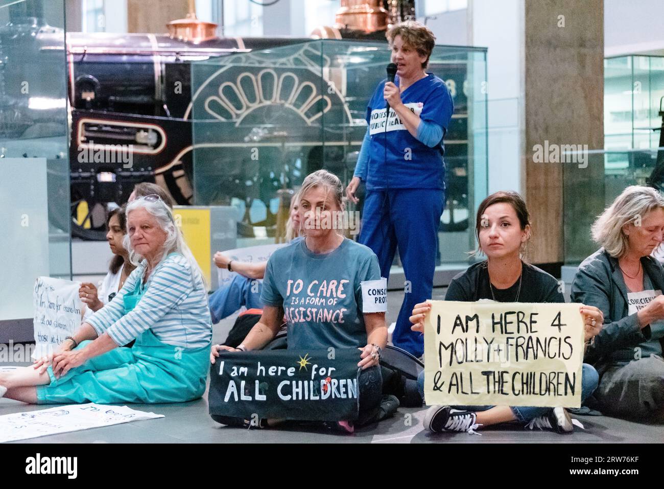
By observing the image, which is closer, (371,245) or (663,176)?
(371,245)

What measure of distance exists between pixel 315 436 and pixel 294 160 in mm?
5258

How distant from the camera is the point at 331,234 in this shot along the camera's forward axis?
13.3 ft

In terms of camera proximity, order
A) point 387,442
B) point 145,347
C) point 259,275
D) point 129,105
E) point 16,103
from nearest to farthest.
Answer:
point 387,442, point 145,347, point 259,275, point 16,103, point 129,105

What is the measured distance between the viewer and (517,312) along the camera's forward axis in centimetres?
358

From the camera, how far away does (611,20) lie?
14.4 meters

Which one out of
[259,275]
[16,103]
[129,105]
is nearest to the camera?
[259,275]

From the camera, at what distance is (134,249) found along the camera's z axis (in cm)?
452

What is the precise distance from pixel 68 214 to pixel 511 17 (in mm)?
5331

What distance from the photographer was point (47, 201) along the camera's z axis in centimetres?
648

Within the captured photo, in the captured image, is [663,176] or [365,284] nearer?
[365,284]

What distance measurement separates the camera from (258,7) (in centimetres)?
1855

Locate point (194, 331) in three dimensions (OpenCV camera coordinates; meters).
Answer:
(-0.67, 0.42, 4.44)

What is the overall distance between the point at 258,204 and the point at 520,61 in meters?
3.16

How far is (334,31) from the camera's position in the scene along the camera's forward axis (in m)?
10.6

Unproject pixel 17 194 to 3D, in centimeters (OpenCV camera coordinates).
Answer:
(-221, -35, 638)

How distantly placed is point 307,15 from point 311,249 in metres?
15.1

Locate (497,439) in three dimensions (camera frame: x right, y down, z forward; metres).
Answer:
(0.66, 0.77, 3.60)

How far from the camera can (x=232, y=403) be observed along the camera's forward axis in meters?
3.87

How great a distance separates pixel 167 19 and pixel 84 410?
9.25 m

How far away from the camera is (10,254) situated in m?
6.36

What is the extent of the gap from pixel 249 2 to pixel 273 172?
11290mm

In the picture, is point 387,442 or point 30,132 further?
point 30,132
